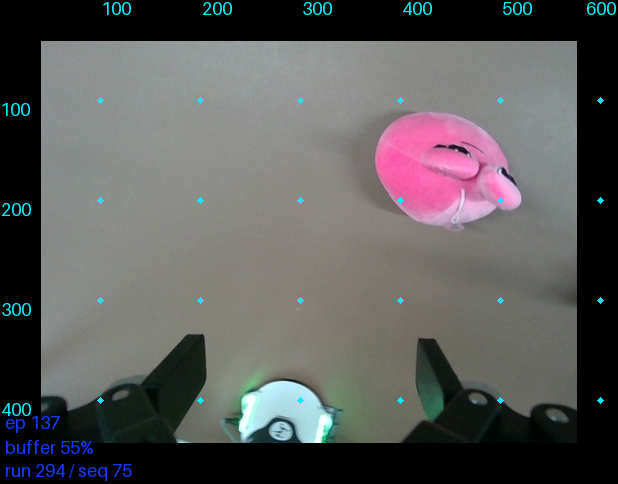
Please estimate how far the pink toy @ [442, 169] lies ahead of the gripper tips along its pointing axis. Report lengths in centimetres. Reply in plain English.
Counting only the direction the gripper points, the pink toy @ [442, 169] is ahead of the jaw tips by 24.3 cm.
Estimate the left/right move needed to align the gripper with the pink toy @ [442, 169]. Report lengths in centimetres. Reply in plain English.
Lining my fingers up with the pink toy @ [442, 169] takes a sideways move of 13.0 cm right.
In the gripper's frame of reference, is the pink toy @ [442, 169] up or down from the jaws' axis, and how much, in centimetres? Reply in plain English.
For the arm to point straight at the pink toy @ [442, 169], its up/down shift in the gripper's own frame is 10.2 cm up.
